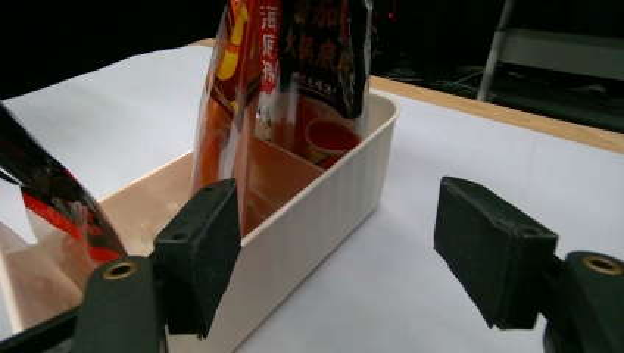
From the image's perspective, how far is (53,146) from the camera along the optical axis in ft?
1.294

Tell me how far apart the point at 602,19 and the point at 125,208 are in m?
2.066

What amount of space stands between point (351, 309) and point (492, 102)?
1815 mm

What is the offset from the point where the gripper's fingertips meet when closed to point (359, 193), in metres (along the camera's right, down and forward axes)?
(0.025, 0.005, 0.113)

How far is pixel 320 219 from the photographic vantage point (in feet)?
0.631

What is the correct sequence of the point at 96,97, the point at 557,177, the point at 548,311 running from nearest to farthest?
1. the point at 548,311
2. the point at 557,177
3. the point at 96,97

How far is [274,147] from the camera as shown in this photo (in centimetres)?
24.8

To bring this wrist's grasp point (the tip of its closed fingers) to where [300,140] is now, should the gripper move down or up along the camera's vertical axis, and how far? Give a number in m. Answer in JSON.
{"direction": "up", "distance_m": 0.033}

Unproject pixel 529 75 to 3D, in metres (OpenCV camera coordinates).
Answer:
(1.233, -0.571, 1.798)

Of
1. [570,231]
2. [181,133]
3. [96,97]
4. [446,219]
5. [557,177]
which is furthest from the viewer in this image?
[96,97]

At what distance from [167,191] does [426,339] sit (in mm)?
218

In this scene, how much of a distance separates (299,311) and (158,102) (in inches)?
15.41

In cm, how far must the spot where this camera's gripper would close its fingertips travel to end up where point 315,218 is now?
7.7

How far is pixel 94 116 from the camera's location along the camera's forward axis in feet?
1.465

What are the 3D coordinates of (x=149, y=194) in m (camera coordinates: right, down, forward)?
(-0.128, 0.015, 0.252)

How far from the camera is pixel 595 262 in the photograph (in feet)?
0.205

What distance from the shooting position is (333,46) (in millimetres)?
190

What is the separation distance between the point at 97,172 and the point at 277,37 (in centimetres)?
25.5

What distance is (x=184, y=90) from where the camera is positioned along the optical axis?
49.5 cm

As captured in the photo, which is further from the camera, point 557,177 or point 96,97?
point 96,97

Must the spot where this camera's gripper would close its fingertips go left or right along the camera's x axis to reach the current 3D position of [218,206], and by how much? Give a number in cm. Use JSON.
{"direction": "left", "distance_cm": 3.2}

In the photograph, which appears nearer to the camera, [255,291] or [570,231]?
[255,291]

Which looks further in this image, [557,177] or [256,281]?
[557,177]

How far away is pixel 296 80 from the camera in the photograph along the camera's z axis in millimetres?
224

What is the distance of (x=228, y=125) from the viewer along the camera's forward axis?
0.101 meters

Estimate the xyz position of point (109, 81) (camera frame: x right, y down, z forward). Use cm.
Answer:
(-34.4, -16.2, 54.1)

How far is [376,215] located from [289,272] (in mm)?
105
